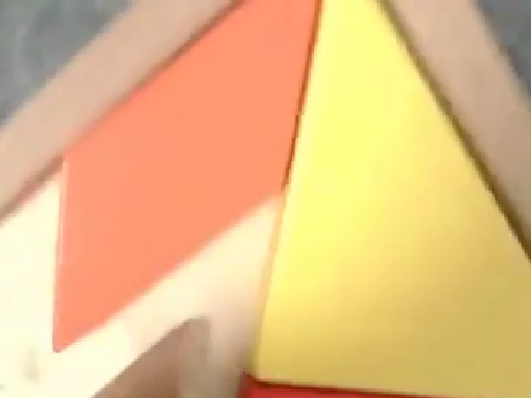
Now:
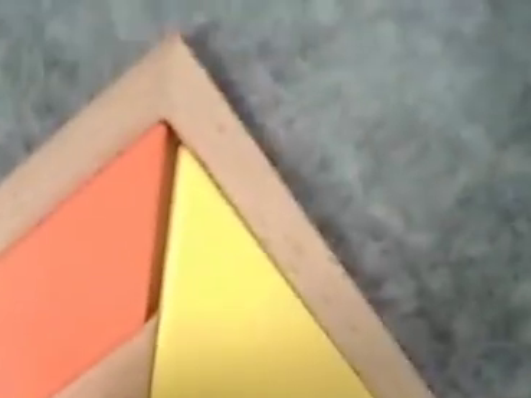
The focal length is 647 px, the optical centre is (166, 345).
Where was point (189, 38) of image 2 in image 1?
out of view
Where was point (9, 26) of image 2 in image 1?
out of view
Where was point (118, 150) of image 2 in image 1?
out of view
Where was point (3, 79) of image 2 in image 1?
out of view
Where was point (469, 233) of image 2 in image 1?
out of view
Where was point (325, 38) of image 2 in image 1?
out of view
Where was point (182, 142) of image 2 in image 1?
out of view
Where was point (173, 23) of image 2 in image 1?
out of view
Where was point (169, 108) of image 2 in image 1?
out of view
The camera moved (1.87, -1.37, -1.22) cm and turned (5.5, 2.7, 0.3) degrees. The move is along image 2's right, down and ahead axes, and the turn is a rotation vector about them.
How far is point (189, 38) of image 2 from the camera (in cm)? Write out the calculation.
Match in image 1: out of view, so can't triangulate
Estimated depth ≈ 11.1 cm
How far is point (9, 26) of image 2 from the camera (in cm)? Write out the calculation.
Match in image 1: out of view, so can't triangulate
Estimated depth ≈ 10.9 cm
